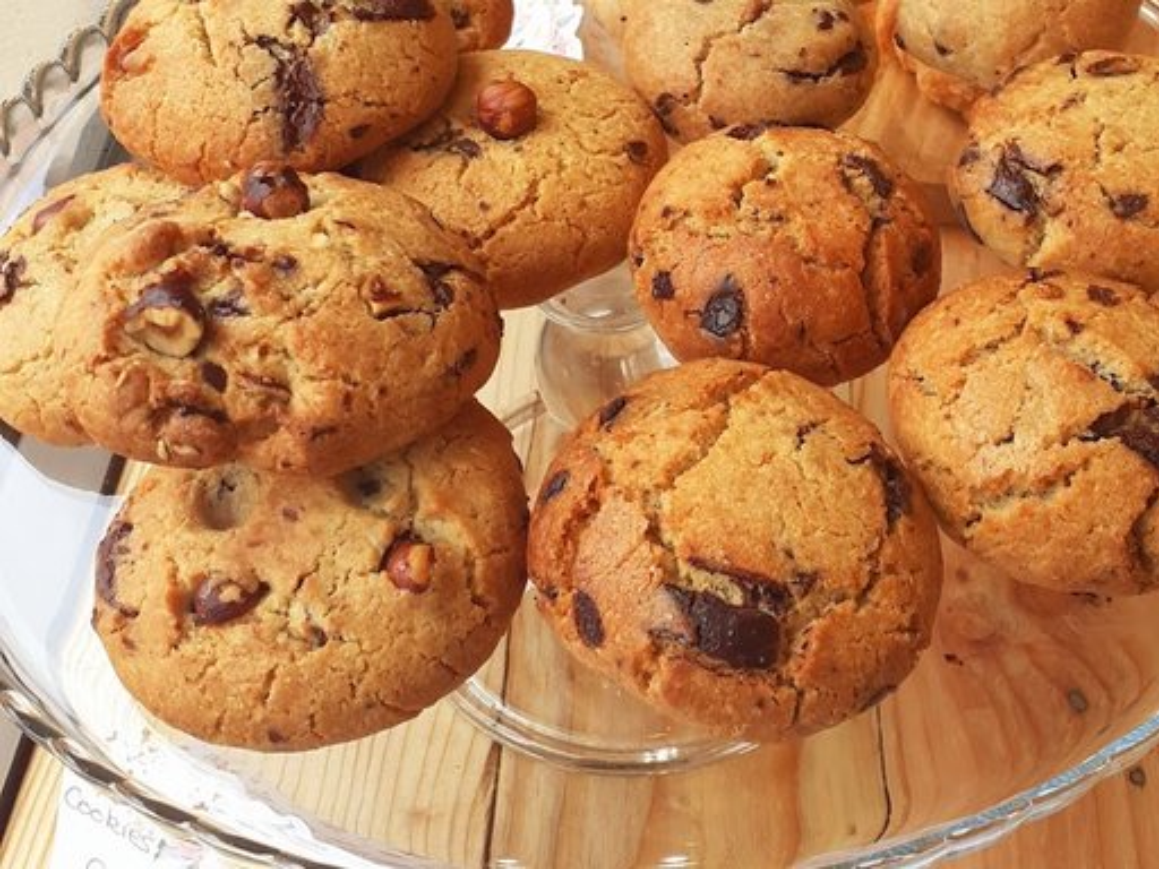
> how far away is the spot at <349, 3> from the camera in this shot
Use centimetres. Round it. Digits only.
42
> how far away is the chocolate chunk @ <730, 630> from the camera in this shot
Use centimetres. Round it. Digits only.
35
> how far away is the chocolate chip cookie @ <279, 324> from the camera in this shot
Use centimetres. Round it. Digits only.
36
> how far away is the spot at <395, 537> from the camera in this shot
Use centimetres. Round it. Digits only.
38
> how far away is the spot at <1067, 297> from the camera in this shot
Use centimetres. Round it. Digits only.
39
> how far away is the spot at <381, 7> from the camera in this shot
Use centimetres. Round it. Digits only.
42
